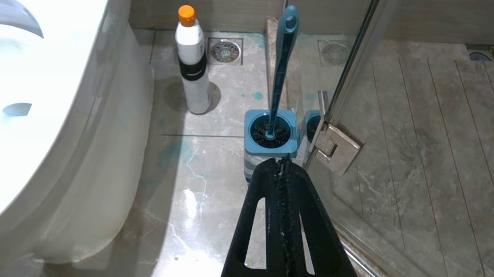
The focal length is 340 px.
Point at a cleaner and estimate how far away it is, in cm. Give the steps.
Pixel: (190, 39)
Edge pixels: (179, 61), (206, 57)
Apparent size = √((206 - 179)² + (61 - 57)²) = 27 px
True size ≈ 5.6 cm
Depth = focal length × true size / apparent size = 340 × 5.6 / 27 = 70.5 cm
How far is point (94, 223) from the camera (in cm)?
61.5
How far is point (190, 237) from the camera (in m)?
0.710
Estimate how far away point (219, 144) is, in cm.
80.3
